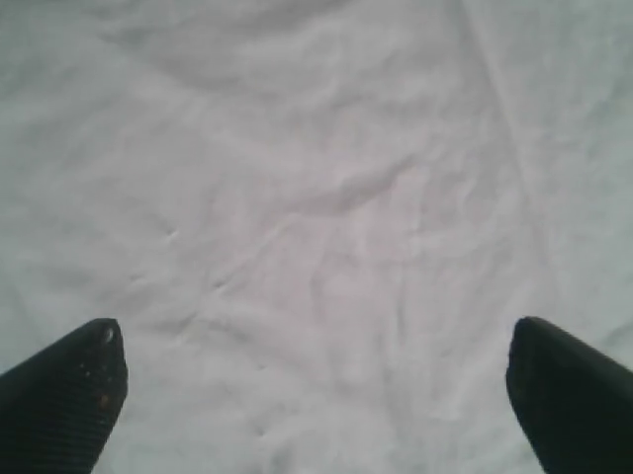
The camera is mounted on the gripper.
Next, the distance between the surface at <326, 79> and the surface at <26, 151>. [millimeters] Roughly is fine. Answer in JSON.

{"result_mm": 139}

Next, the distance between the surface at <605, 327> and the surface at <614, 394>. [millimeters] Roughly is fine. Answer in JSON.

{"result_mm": 199}

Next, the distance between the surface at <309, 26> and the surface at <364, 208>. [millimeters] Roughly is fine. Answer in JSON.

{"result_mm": 88}

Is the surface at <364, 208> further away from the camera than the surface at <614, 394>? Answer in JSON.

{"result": true}

